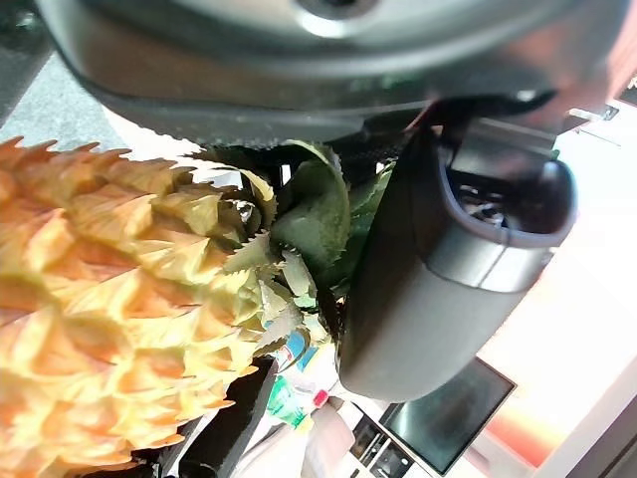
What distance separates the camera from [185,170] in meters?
0.09

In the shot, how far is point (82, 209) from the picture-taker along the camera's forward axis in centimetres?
7.8

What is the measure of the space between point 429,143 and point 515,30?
19 mm

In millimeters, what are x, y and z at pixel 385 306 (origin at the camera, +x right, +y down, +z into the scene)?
(11, 12, 65)

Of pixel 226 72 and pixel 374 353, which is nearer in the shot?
pixel 226 72

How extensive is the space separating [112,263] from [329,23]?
0.242 feet

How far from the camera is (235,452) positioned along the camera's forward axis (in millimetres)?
114

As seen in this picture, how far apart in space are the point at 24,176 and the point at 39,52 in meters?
0.20

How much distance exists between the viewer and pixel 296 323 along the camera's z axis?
96mm

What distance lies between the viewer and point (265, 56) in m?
0.04

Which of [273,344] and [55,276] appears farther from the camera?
[273,344]

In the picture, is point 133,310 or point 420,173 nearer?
point 420,173

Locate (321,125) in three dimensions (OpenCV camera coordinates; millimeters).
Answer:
(-2, -25, 60)

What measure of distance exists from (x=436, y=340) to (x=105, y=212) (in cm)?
8.7

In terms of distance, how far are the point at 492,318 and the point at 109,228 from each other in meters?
0.09

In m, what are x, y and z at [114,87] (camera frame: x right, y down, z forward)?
(-0.036, -0.027, 0.049)

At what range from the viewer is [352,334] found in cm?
7.8

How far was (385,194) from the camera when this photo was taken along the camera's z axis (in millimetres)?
66

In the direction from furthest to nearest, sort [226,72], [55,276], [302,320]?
[302,320]
[55,276]
[226,72]

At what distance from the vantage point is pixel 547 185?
56 millimetres

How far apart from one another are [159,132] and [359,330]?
0.06 metres

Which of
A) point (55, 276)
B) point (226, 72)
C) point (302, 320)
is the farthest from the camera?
point (302, 320)

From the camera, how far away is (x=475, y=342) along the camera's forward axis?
6.5 centimetres
